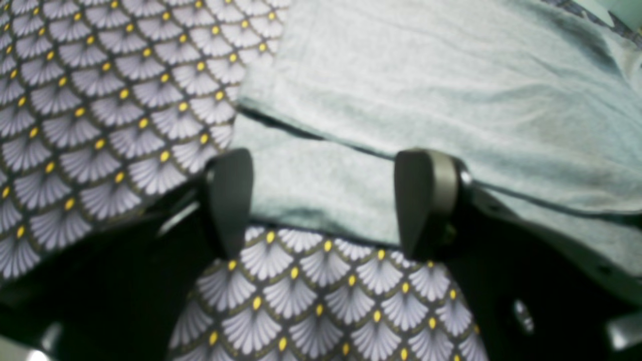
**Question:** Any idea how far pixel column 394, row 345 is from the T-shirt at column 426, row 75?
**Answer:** 23.6 cm

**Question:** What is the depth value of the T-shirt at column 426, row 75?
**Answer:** 26.7 cm

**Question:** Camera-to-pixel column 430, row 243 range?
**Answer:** 8.6 cm

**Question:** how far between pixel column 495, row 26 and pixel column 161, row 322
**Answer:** 42.6 cm

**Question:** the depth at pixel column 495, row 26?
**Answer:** 33.0 cm

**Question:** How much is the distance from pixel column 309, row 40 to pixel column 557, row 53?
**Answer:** 32.9 cm

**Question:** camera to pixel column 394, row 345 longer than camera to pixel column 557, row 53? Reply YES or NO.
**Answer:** NO

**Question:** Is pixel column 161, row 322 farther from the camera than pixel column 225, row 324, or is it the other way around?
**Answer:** pixel column 225, row 324

